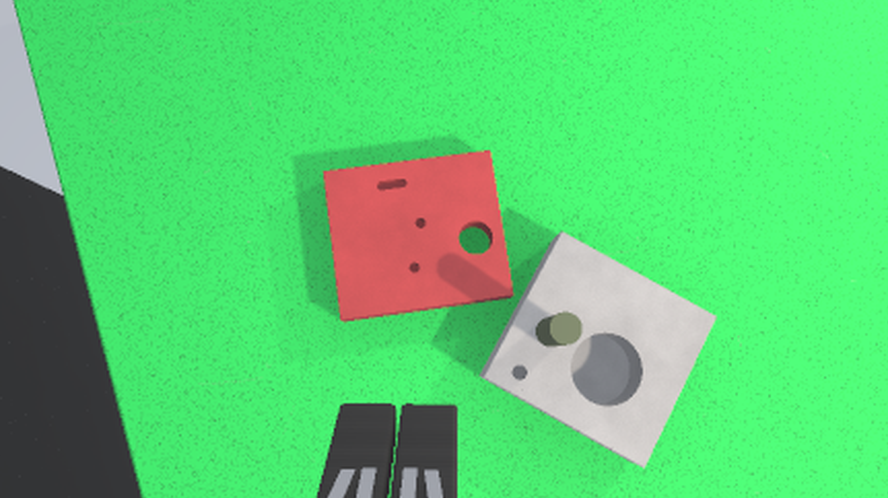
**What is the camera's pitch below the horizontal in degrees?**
81

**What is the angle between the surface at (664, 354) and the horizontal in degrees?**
0

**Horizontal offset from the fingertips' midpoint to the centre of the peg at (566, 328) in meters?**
0.081

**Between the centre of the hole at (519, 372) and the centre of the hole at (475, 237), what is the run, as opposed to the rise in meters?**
0.079

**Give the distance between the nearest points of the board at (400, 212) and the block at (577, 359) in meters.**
0.006

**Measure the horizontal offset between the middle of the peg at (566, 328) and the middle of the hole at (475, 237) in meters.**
0.067

